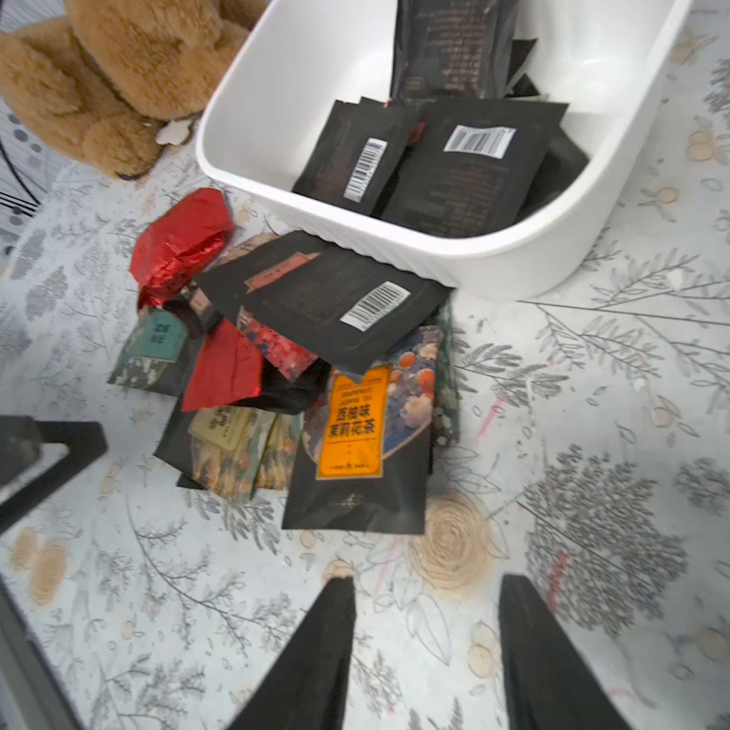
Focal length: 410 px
1. Would pulling the brown plush toy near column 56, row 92 to the right bring it closer to the centre of the photo? Answer in JSON.
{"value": "yes"}
2. A card covers exactly one half of the image, right or left. Which half must it be if the brown plush toy is showing? Answer in JSON.
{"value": "right"}
